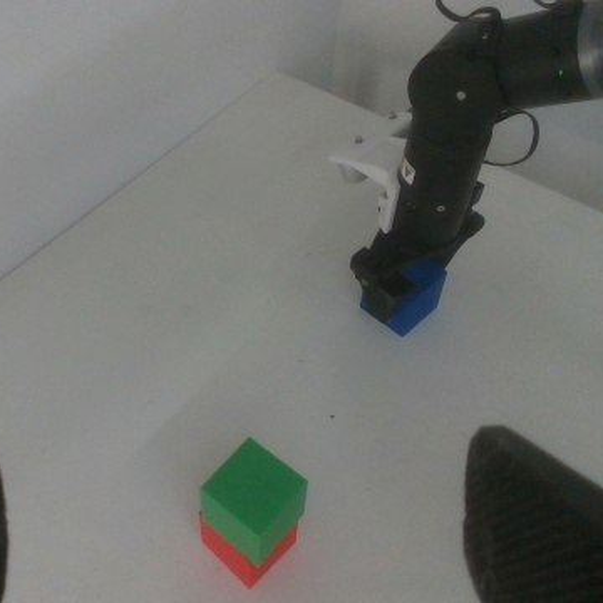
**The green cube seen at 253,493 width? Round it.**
About 6 cm.

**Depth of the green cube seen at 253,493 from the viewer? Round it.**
About 48 cm.

